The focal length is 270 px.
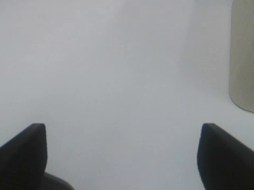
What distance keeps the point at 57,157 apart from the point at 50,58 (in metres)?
0.189

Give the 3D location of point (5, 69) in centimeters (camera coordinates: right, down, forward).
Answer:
(-20.8, -4.3, 45.4)

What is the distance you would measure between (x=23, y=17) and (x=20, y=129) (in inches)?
10.14

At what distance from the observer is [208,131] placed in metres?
0.111

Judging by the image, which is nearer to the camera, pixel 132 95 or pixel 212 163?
pixel 212 163

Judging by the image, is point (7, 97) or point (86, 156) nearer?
point (86, 156)

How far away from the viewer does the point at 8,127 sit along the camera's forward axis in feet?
1.289

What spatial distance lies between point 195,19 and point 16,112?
1.315 feet

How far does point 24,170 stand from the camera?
0.097 metres

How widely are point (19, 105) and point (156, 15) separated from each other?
1.100 feet

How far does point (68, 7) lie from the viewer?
0.564 metres

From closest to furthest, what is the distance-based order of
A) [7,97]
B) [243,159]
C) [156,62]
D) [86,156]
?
[243,159], [86,156], [7,97], [156,62]

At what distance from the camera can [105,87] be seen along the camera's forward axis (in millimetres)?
447

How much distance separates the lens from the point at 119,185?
357 mm

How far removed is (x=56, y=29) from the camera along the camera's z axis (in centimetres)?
52.2

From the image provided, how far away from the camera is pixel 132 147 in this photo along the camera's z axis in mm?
389

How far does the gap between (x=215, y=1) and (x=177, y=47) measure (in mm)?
189

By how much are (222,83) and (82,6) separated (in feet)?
1.085

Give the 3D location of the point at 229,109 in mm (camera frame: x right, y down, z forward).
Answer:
(165, 23, 439)

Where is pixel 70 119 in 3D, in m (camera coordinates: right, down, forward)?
(-0.086, 0.037, 0.408)

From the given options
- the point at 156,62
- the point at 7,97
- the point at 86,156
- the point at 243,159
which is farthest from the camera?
the point at 156,62

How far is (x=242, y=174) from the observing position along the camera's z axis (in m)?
0.087

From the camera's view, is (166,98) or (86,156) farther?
(166,98)
